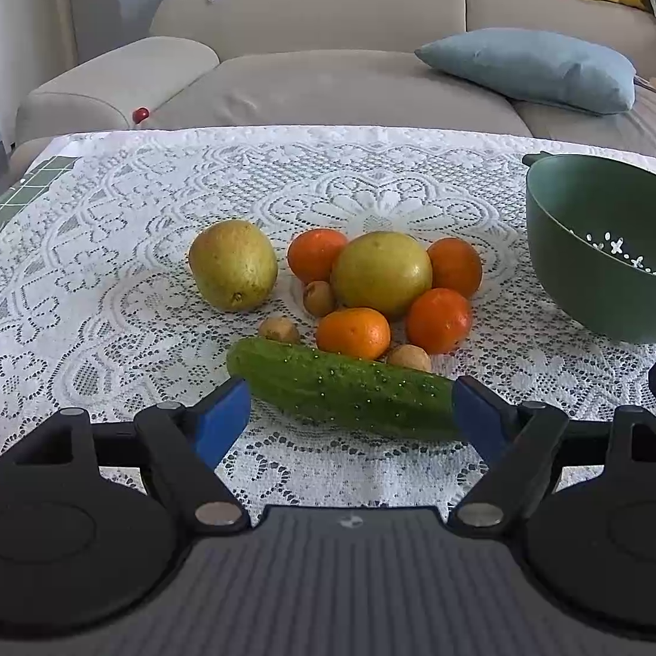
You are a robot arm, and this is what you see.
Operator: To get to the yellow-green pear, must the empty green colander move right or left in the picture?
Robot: left
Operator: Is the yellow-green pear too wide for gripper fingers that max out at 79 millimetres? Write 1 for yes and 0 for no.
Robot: 0
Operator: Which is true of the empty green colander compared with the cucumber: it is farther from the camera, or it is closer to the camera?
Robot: farther
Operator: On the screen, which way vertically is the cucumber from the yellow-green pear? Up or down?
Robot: down
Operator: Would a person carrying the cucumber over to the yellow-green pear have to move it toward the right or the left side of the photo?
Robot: left
